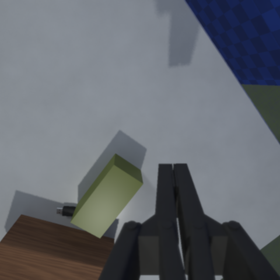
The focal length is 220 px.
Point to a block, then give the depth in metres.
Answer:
(107, 196), 0.234 metres

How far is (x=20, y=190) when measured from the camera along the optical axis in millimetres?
266

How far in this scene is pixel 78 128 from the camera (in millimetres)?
251

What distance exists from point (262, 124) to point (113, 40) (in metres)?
0.20

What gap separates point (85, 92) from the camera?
0.792 ft

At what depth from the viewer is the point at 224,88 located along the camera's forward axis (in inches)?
9.83

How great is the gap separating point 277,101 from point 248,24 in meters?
0.75

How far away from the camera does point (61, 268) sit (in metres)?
0.24

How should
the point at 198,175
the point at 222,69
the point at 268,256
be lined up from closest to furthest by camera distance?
the point at 222,69
the point at 198,175
the point at 268,256

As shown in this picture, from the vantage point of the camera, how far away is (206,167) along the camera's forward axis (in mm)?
274

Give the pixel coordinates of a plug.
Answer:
(66, 210)

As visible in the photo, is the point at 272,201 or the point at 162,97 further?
the point at 272,201

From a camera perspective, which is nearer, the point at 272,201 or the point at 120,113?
the point at 120,113

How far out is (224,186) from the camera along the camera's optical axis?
0.28 m

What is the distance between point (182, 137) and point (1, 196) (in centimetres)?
22.2

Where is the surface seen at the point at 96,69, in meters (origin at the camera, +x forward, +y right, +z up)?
(0.236, -0.046, 0.074)

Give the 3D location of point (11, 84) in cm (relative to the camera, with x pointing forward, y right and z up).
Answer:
(23.5, -13.1, 5.7)

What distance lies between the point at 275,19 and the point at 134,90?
462 mm

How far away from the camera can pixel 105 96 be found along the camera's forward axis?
9.61 inches
